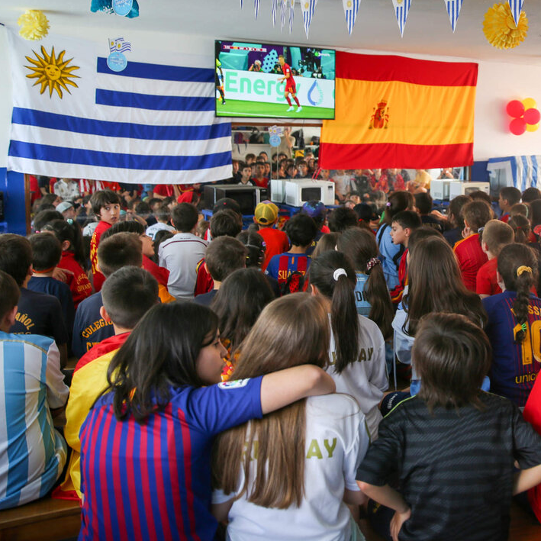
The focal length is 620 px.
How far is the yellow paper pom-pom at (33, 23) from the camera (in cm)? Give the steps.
Edge pixels: (17, 23), (49, 23)
Physical span ≈ 29.0 cm
Span in pixels = 49 - 17 = 32 px
Depth = focal length · physical span / span in pixels = 620 · 29.0 / 32 = 561.9 cm
